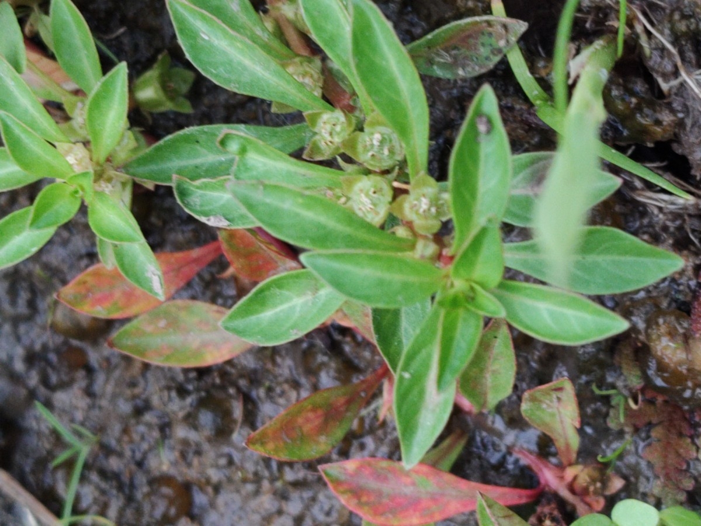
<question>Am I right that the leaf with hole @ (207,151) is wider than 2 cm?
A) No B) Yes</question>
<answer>A) No</answer>
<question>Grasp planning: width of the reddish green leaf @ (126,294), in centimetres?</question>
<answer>0.8 cm</answer>
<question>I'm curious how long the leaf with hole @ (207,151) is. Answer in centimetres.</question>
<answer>2.5 cm</answer>
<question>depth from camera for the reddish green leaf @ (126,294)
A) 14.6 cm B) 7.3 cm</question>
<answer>A) 14.6 cm</answer>
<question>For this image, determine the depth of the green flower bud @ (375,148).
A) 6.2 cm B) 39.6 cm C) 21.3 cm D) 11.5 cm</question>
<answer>D) 11.5 cm</answer>
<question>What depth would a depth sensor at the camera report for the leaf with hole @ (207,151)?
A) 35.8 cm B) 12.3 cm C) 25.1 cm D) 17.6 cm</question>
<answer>B) 12.3 cm</answer>
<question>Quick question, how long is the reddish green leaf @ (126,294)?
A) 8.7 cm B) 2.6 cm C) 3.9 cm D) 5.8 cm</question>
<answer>B) 2.6 cm</answer>
